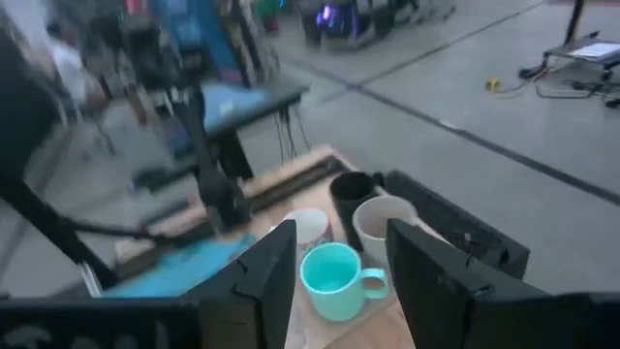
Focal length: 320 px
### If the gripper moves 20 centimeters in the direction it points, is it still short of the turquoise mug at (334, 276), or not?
Yes.

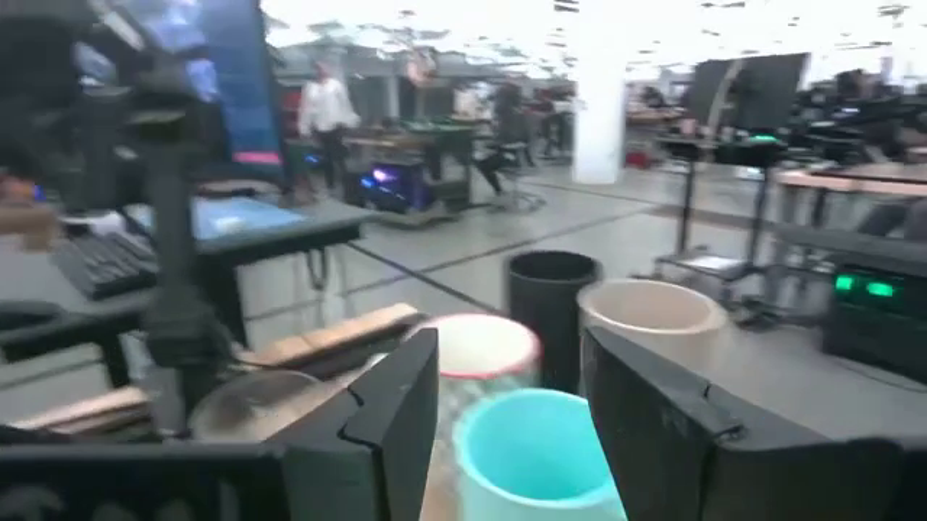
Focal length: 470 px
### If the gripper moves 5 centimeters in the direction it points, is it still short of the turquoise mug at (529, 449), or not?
Yes.

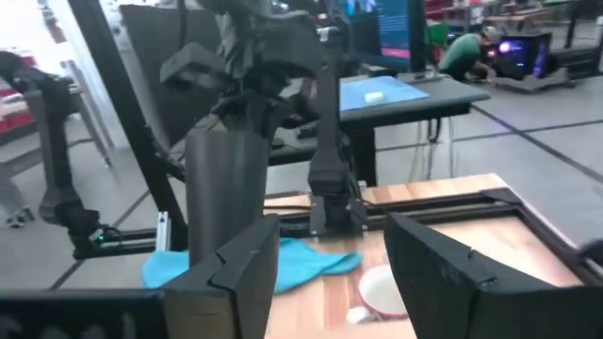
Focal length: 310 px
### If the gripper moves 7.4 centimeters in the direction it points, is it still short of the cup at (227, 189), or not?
Yes.

